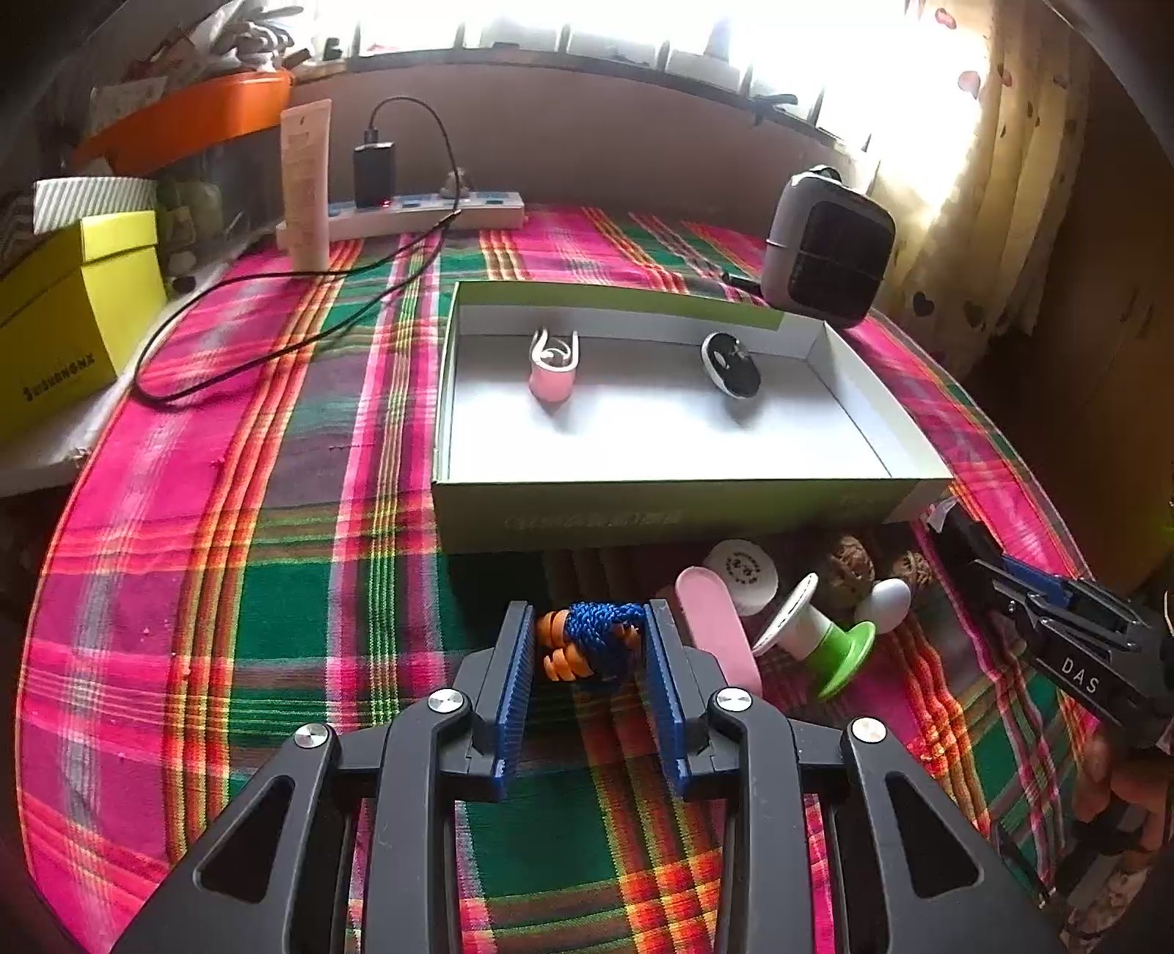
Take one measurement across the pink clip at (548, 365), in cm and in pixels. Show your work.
True size: about 2.1 cm
Opposite edges: (530, 363), (576, 369)
Size in the image = sqrt((576 - 530)^2 + (369 - 363)^2) = 46 px
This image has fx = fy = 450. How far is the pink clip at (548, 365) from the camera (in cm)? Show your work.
Depth = focal length * true size / size in the image = 450 * 2.1 / 46 = 20.5 cm
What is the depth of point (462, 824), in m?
0.096
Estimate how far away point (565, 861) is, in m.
0.093
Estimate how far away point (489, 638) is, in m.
0.133
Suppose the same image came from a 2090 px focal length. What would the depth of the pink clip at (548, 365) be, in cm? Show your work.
Depth = focal length * true size / size in the image = 2090 * 2.1 / 46 = 95.4 cm
